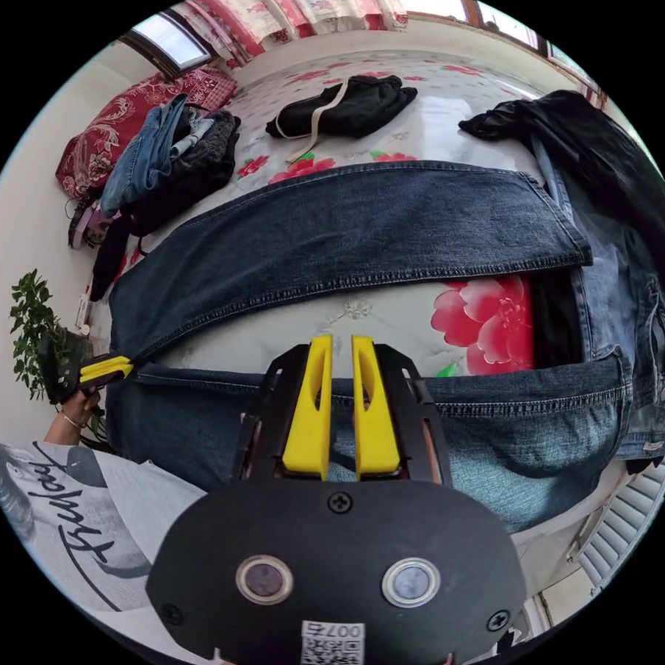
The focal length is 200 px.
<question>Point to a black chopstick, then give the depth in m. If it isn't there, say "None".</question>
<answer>None</answer>
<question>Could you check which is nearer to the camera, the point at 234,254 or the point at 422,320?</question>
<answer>the point at 422,320</answer>
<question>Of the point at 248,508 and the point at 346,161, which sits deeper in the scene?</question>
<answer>the point at 346,161</answer>
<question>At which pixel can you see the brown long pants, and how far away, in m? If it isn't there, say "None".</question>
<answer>None</answer>
